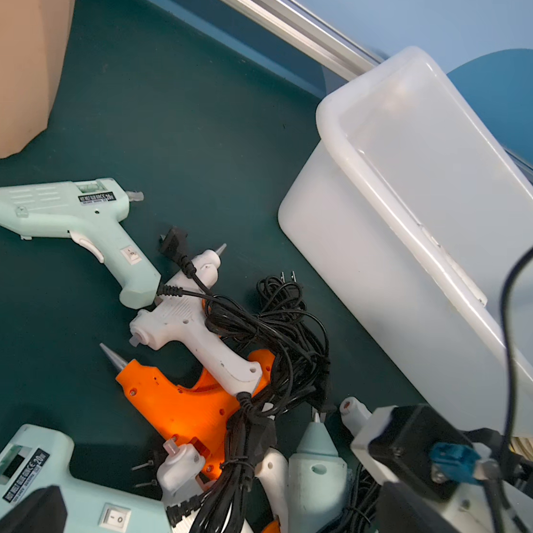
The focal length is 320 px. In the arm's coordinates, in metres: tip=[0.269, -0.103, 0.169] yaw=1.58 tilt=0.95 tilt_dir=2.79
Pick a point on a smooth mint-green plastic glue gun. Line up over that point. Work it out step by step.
Smooth mint-green plastic glue gun: at (87, 504)
Going straight down, the gripper lands at: (125, 468)
Error right in the picture ≈ -0.025 m
Error up in the picture ≈ -0.015 m
Picture right, in the arm's axes = (cos(yaw), sin(yaw)) = (cos(1.58), sin(1.58)) = (-0.009, 1.000)
Picture up, in the arm's axes = (-sin(yaw), cos(yaw)) = (-1.000, -0.009)
Move = error right · picture right + error up · picture up = -0.025 · (-0.009, 1.000) + (-0.015) · (-1.000, -0.009) = (0.015, -0.025) m
Target = tip + move = (0.269, -0.103) + (0.015, -0.025) = (0.284, -0.128) m
Length of the move = √(0.015² + (-0.025)²) = 0.029 m
Already lined up (within 0.02 m)? 0.029 ≥ 0.02, so no
